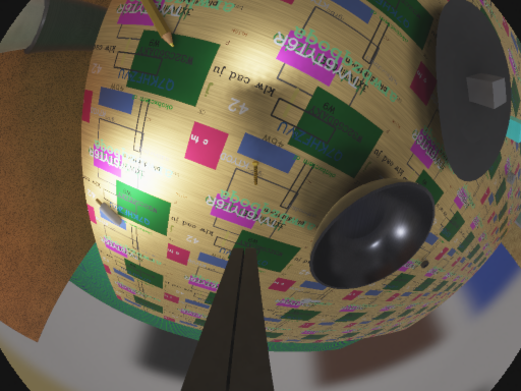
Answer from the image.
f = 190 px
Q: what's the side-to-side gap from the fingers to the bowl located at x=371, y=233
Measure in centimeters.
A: right by 14.4cm
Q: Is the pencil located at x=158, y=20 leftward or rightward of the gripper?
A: left
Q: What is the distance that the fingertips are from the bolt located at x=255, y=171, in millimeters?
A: 81mm
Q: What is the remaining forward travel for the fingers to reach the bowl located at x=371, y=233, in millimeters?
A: 81mm
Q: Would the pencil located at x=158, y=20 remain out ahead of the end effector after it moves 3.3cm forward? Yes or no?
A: yes
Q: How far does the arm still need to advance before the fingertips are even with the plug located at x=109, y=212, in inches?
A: 2.9in
